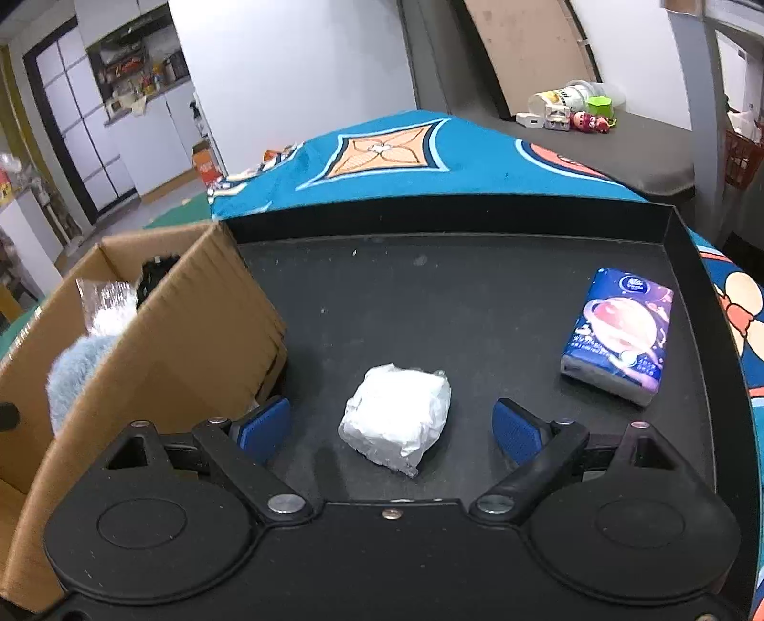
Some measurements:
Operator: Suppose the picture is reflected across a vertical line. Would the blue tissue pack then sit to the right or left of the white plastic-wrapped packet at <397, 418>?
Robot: Left.
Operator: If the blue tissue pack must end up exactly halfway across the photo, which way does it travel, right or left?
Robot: Left.
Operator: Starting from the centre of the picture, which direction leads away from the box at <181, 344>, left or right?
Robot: Right.
